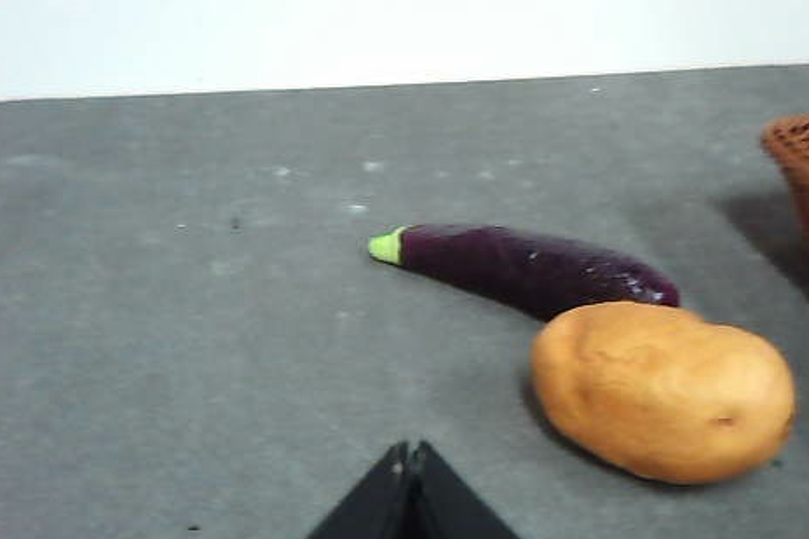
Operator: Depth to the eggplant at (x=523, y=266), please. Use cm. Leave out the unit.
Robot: 38.7
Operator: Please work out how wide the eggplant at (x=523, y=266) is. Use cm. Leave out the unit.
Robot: 4.0
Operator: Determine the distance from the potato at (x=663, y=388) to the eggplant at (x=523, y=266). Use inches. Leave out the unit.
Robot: 5.1
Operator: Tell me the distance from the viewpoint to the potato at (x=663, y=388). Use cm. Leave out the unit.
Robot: 27.0
